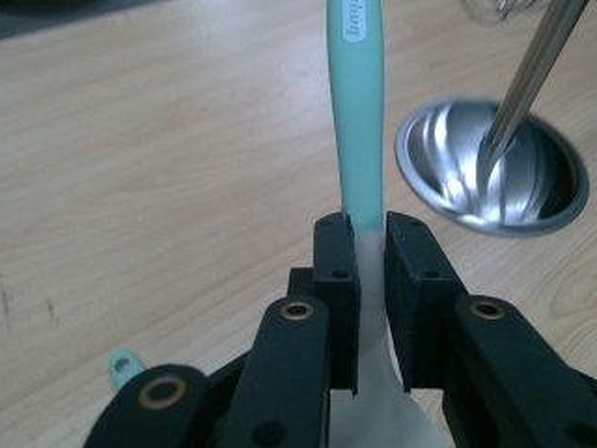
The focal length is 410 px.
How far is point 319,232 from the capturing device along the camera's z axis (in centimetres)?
9.3

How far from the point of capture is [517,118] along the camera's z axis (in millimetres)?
262

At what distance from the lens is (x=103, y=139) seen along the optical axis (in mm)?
318

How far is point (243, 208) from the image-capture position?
0.28 metres

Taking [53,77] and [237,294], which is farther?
[53,77]

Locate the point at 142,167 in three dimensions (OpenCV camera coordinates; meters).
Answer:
(-0.112, -0.041, 0.301)

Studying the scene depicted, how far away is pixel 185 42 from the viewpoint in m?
0.40

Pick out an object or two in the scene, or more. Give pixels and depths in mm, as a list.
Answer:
- spatula (357, 120): 97 mm

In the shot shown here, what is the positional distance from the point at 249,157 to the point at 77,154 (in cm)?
12.6

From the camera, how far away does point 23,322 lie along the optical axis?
0.23 m

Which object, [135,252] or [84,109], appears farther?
[84,109]

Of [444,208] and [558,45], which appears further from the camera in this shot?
[444,208]

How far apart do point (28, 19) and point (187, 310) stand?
69.20 inches

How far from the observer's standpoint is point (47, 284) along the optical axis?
0.807 ft

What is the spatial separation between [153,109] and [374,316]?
0.30m

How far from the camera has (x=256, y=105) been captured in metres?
0.34

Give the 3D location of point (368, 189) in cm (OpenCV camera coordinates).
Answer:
(1.7, -0.8, 9.7)

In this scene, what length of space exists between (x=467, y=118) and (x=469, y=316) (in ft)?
0.97
